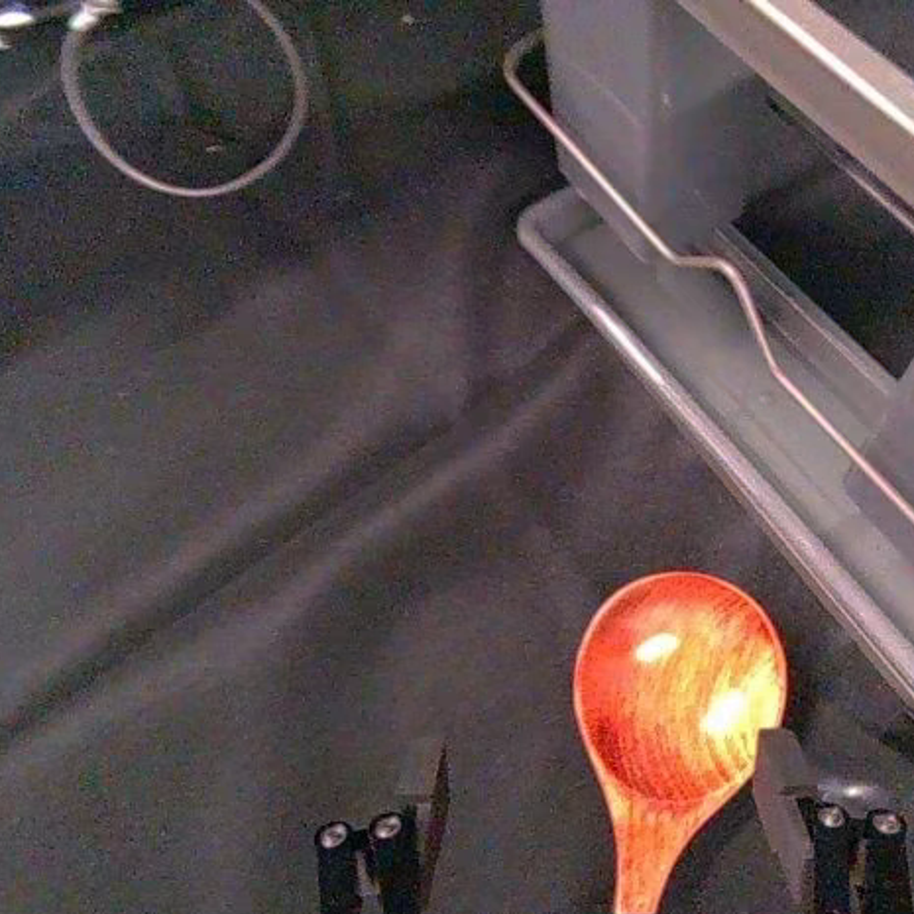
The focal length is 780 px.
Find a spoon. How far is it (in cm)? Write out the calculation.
Location: (679, 683)
Endpoints: (590, 756), (779, 720)
Apparent span = sqrt((779 - 590)**2 + (756 - 720)**2) = 192 px
Physical span ~ 5.5 cm
Distance = focal length * physical span / apparent span = 780 * 5.5 / 192 = 22.3 cm
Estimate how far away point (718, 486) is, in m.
0.268
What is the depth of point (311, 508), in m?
0.274
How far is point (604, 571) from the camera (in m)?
0.259
